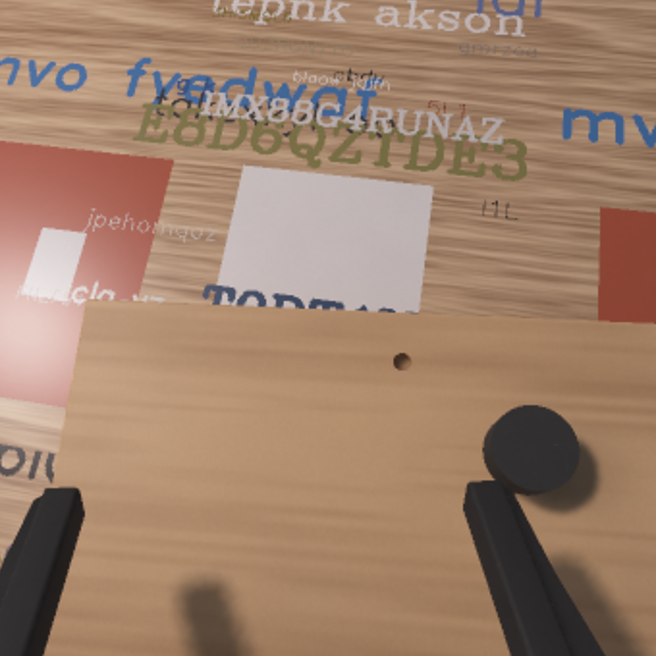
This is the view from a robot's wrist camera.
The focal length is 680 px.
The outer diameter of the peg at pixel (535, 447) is 1.8 cm.
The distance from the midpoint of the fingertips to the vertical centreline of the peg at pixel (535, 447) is 5.4 cm.
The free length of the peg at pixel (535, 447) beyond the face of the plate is 0.9 cm.
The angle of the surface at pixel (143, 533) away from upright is 90 deg.
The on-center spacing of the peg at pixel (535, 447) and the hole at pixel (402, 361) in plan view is 3.3 cm.
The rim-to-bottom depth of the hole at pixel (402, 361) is 0.3 cm.
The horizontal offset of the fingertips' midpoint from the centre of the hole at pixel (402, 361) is 4.3 cm.
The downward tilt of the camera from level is 71 deg.
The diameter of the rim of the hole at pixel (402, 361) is 0.4 cm.
